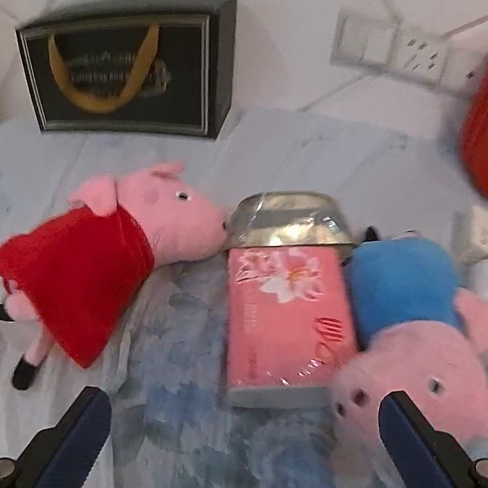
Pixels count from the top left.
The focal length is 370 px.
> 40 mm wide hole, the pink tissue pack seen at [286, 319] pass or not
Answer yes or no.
no
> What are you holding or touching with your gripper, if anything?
nothing
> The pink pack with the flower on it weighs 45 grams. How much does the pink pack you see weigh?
The pink pack weighs 45 grams.
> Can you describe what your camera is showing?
Two pink pig plush toys lie on a blue and white patterned surface on either side of a pink pack and a shiny metallic container, with a dark box and wall sockets behind them.
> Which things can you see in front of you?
I can see two pig plush toys, a pink pack with a flower on it, a shiny metallic container, a dark box with a gold-coloured handle, wall sockets and part of a red object.
